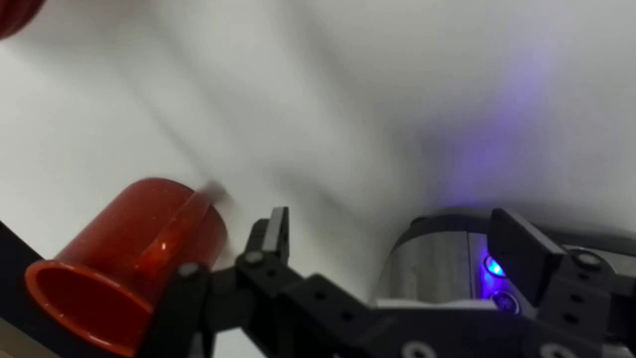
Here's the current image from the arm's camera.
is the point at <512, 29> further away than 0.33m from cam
No.
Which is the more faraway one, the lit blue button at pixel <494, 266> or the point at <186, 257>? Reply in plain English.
Checking the lit blue button at pixel <494, 266> against the point at <186, 257>, the farther from the camera turns out to be the point at <186, 257>.
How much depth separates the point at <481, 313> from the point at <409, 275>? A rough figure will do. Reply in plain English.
The difference in camera distance, the point at <409, 275> minus the point at <481, 313>, is 0.07m.
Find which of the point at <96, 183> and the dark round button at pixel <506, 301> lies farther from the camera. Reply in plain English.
In this photo, of the point at <96, 183> and the dark round button at pixel <506, 301>, the more distant one is the point at <96, 183>.
